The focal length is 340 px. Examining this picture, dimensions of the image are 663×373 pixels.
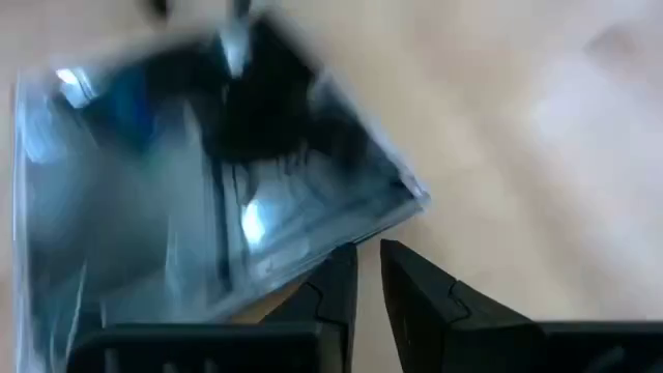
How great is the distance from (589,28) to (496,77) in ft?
0.28

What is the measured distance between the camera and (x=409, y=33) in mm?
215

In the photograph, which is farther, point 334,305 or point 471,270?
point 471,270

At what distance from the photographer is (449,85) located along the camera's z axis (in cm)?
19.3

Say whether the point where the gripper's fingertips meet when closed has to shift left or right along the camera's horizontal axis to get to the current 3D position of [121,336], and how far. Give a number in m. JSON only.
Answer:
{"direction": "left", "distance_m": 0.033}

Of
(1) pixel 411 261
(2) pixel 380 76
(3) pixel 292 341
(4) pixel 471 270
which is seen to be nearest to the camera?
(3) pixel 292 341

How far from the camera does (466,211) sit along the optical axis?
0.507 ft

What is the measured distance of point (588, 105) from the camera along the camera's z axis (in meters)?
0.19

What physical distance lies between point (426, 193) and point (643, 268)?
9.6 centimetres

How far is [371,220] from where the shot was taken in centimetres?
14.6

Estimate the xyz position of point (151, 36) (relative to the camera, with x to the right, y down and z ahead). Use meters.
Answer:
(-0.109, -0.091, 0.198)

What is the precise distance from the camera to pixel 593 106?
18.7 centimetres

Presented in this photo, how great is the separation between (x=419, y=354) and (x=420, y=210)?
87mm

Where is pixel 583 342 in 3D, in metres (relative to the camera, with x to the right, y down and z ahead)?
(0.027, 0.016, 0.035)

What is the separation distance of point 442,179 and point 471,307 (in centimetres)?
10.7

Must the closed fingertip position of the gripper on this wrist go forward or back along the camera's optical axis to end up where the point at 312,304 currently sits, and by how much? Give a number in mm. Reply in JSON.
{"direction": "back", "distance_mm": 45}

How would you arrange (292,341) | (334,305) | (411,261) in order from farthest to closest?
(411,261)
(334,305)
(292,341)

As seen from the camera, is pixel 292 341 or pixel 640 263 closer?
pixel 292 341

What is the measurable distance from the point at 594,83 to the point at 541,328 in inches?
8.65

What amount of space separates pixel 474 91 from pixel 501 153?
43 millimetres

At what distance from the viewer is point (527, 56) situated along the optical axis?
0.675 feet

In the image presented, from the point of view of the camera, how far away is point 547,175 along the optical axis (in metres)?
0.16

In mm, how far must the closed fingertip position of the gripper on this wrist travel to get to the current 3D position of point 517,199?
91

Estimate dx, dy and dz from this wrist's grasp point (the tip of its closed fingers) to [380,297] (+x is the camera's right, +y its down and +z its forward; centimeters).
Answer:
(0.9, 2.5, 2.6)

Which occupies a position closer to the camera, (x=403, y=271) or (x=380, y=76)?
(x=403, y=271)

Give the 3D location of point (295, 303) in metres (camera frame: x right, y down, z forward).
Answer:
(-0.008, 0.022, 0.065)

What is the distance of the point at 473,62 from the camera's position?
20.3 centimetres
